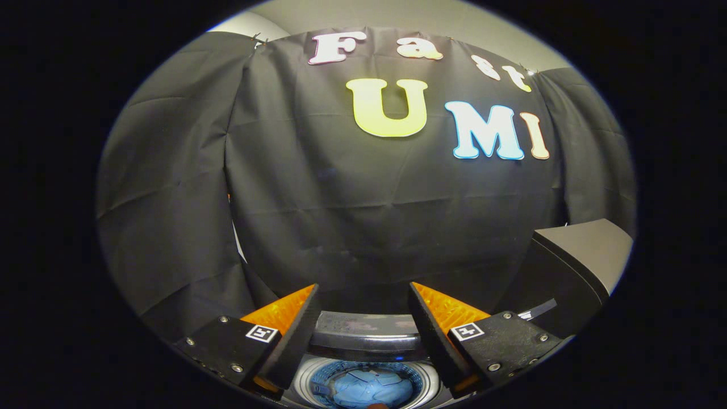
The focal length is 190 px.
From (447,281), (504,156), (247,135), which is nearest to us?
(247,135)

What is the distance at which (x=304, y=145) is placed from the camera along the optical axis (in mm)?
585

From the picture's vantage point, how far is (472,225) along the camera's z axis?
0.682 meters

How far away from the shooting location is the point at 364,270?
69.8cm

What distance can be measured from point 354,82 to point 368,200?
0.550 metres

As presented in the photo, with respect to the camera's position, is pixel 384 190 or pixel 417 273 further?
pixel 417 273

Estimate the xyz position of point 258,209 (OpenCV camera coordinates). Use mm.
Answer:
(-387, -10, 569)

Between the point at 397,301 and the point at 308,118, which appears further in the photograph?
the point at 397,301

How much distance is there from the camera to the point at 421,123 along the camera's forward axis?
0.616 metres

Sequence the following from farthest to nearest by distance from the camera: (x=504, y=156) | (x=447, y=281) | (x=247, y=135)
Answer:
(x=447, y=281)
(x=504, y=156)
(x=247, y=135)

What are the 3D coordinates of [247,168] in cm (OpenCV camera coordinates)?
(-42.3, -17.3, 53.1)

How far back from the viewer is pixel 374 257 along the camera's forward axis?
0.692m

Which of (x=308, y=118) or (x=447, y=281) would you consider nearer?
(x=308, y=118)

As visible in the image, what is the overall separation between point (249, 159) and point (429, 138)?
0.666 m

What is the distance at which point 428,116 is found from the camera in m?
0.614

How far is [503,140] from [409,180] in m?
0.491

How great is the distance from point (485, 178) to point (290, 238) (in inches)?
31.82

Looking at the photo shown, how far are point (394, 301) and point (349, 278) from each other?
24.9 centimetres

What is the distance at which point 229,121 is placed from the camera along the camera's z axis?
46.5 centimetres

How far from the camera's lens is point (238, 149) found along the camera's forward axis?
50.2 centimetres

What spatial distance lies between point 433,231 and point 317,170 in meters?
0.501

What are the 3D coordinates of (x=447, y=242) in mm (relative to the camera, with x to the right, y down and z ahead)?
(315, 138, 695)

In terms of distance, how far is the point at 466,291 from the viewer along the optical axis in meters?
0.742
